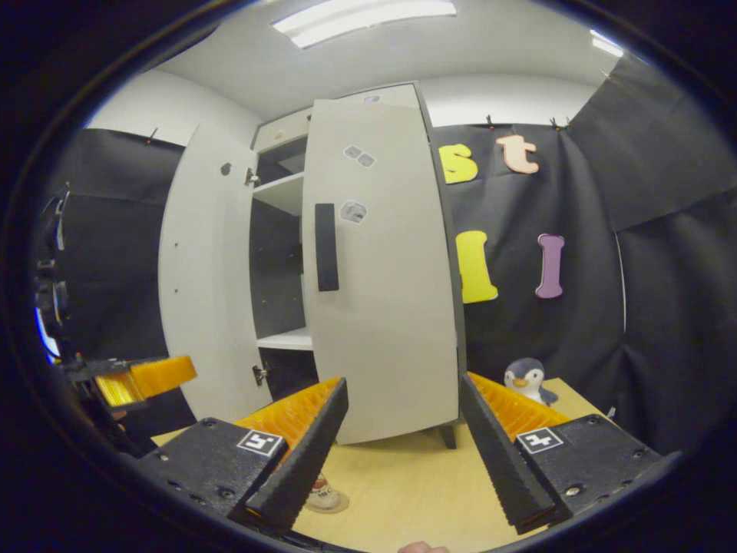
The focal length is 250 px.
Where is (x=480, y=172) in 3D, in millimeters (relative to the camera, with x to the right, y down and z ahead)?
(472, -523, 909)

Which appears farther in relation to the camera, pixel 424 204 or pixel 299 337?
pixel 299 337

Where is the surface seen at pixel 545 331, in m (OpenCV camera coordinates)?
(0.707, 0.252, 0.785)

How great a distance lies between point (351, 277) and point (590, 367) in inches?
44.18

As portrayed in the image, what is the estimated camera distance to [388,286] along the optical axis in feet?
1.314

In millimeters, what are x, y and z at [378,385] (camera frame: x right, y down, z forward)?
(14, 212, 387)

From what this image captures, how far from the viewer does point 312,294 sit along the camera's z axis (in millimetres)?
381

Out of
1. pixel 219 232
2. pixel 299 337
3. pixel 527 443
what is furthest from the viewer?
pixel 299 337

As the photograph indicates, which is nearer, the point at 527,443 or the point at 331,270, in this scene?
the point at 527,443

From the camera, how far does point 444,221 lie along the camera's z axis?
41.8 centimetres

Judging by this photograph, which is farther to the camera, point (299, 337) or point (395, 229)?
point (299, 337)

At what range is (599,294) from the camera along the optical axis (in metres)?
0.677

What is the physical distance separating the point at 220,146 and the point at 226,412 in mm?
703

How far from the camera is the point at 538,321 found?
0.796 meters

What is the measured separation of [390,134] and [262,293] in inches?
21.34

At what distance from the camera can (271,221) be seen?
68.9 centimetres

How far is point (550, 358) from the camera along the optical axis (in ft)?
2.533

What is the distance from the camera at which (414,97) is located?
1.509ft

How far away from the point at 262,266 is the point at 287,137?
41.6 cm

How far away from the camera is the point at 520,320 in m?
0.820

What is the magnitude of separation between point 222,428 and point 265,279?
62.7 centimetres

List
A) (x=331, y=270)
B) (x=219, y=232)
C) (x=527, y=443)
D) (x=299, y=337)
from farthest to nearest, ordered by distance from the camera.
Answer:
(x=299, y=337) > (x=219, y=232) > (x=331, y=270) > (x=527, y=443)

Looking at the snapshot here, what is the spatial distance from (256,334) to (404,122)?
672mm
